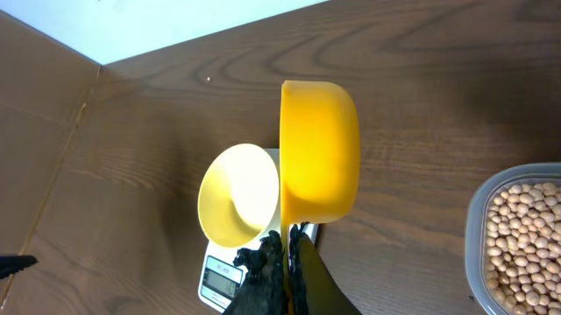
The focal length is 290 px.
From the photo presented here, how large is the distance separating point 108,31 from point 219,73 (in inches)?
14.78

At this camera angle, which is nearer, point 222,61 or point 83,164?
point 222,61

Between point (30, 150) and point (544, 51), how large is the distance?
1.081 m

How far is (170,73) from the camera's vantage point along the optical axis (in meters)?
0.650

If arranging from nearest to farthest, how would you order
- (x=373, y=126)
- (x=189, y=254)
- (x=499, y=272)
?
(x=499, y=272)
(x=373, y=126)
(x=189, y=254)

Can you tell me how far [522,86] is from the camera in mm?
272

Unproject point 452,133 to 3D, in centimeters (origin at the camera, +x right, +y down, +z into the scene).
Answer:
(18.2, -2.3, 29.3)

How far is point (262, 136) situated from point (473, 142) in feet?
0.877

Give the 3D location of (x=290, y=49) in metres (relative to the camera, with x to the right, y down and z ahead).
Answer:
(0.021, -0.173, 0.460)

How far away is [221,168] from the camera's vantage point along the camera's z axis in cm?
35.5

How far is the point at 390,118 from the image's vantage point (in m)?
0.334

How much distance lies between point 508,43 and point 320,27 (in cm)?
24.2

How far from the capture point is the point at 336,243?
323 millimetres

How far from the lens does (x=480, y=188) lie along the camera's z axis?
0.679 feet

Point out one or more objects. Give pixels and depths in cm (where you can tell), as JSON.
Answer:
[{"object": "beans", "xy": [521, 232], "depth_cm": 19.9}, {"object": "clear tub", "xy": [474, 218]}, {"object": "scoop", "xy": [320, 162], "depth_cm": 9.0}, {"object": "bowl", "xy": [234, 197], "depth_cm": 36.3}]

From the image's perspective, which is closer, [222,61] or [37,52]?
[222,61]

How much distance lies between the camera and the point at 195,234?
447 mm

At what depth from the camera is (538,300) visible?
18.3cm
